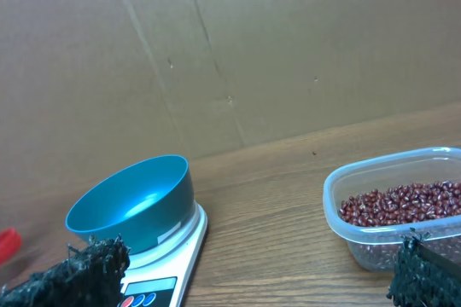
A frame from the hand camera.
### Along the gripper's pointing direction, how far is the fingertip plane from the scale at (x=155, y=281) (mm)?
159 mm

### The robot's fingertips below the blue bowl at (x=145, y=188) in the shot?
yes

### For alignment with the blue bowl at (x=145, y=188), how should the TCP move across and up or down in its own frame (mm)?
left: 196 mm / down: 170 mm

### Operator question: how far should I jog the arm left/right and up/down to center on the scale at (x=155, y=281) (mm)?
left: 129 mm / down: 203 mm

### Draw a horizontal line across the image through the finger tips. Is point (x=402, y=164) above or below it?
above

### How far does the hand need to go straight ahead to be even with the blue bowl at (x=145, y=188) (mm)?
314 mm

